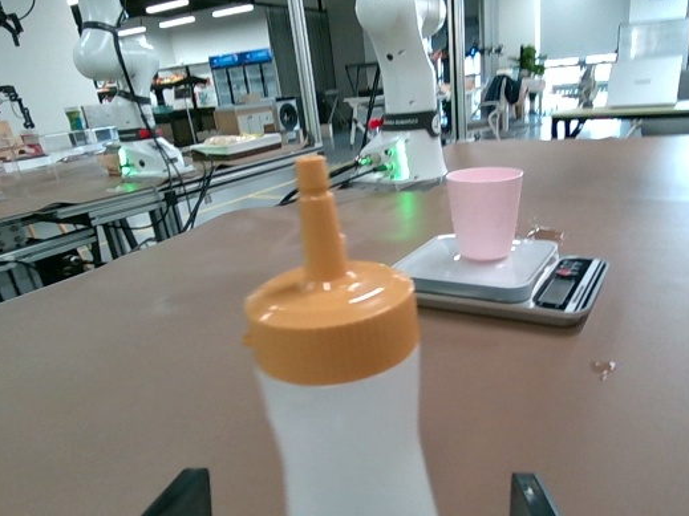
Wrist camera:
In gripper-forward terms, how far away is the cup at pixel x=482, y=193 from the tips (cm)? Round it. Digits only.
33

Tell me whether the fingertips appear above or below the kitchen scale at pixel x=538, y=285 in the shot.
below

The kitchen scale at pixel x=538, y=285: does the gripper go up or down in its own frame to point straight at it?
up

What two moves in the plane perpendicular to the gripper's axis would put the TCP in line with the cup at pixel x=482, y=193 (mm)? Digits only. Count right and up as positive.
[+92, +118]

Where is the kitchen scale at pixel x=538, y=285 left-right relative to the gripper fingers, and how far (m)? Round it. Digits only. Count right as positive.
+0.15

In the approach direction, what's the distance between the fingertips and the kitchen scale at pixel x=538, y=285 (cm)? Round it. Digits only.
33

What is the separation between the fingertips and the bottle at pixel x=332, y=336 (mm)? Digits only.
58

